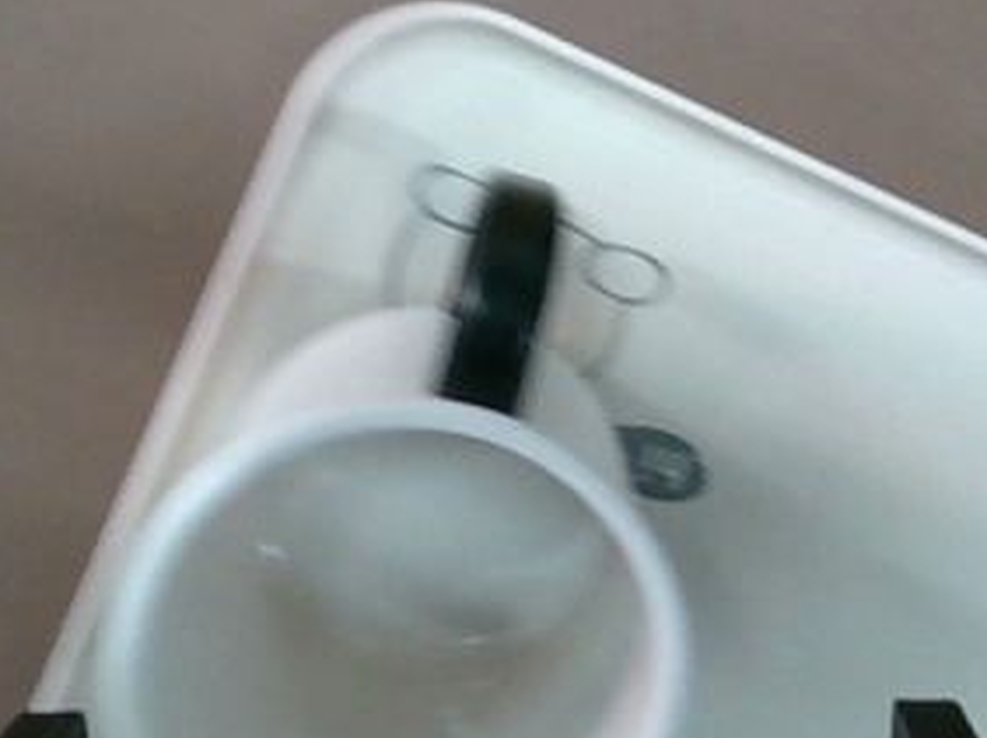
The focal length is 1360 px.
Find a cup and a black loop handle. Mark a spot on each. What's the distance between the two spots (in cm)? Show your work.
Cup: at (390, 683), depth ≈ 30.3 cm
Black loop handle: at (516, 236), depth ≈ 28.5 cm
Gap across the image ≈ 10.5 cm
Depth gap = 30.3 − 28.5 = 1.8 cm
Distance = √(gap across the image² + depth gap²) = √(10.5² + 1.8²) = 10.7 cm
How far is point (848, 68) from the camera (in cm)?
30.0
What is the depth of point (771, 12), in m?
0.297
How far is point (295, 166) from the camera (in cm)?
29.3
